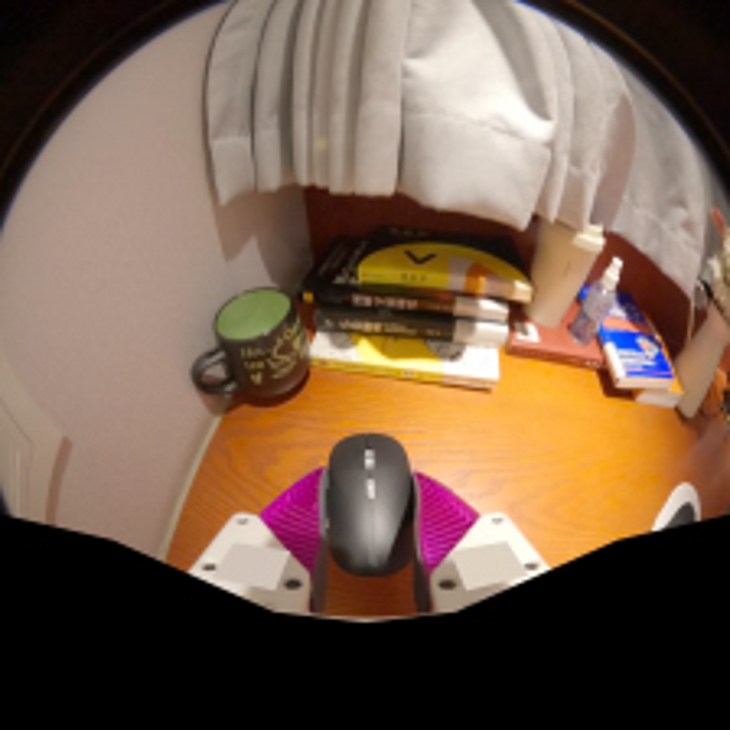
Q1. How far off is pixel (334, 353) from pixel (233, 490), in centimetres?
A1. Roughly 18.5 centimetres

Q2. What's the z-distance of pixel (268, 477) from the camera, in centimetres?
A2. Roughly 24.7 centimetres

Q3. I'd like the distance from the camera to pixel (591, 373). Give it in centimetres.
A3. Roughly 30.9 centimetres

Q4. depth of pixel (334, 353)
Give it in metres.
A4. Roughly 0.321 metres

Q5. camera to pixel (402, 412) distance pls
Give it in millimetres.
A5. Roughly 291 millimetres

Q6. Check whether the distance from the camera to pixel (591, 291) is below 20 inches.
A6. Yes

